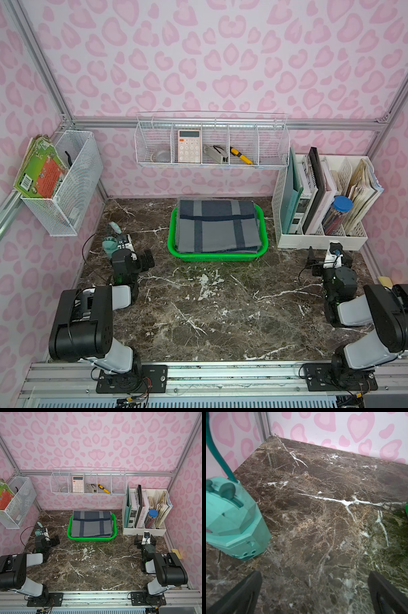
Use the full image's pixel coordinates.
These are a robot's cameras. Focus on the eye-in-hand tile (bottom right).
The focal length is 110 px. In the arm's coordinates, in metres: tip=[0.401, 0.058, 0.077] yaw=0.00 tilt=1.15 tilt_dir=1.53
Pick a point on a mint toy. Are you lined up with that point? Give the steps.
Mint toy: at (226, 516)
Spot straight below the gripper: (311, 587)
Offset right in the picture ≈ -0.078 m
Offset up in the picture ≈ 0.038 m
Picture right, in the arm's axes = (cos(yaw), sin(yaw)) = (cos(0.00), sin(0.00)) = (1.000, 0.000)
Picture up, in the arm's axes = (-sin(yaw), cos(yaw)) = (0.000, 1.000)
Move = offset right · picture right + offset up · picture up = -0.078 · (1.000, 0.000) + 0.038 · (0.000, 1.000) = (-0.078, 0.038) m
New position = tip + move = (0.401, 0.058) + (-0.078, 0.038) = (0.323, 0.096) m
Distance to move = √((-0.078)² + 0.038²) = 0.087 m
Lined up (within 0.02 m)? 0.087 ≥ 0.02, so no
